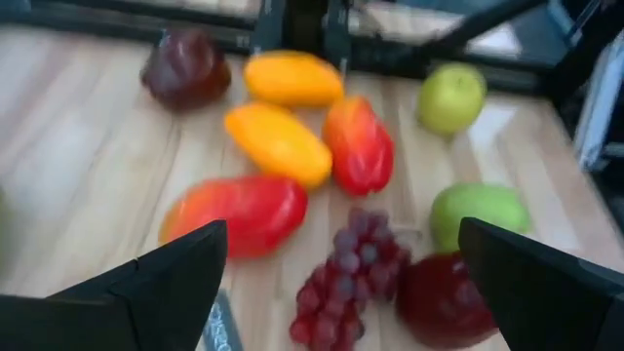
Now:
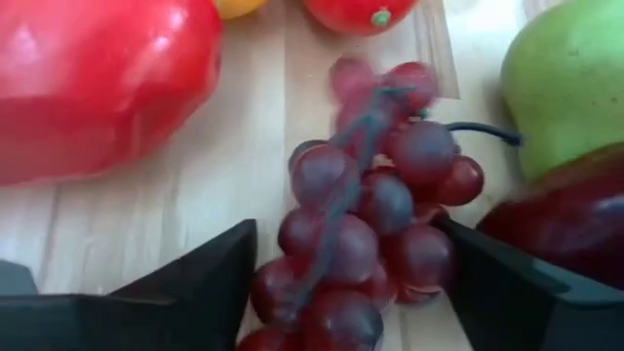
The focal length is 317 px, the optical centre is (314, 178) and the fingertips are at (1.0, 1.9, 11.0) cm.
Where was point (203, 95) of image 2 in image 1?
[297, 226]
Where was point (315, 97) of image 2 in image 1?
[342, 221]
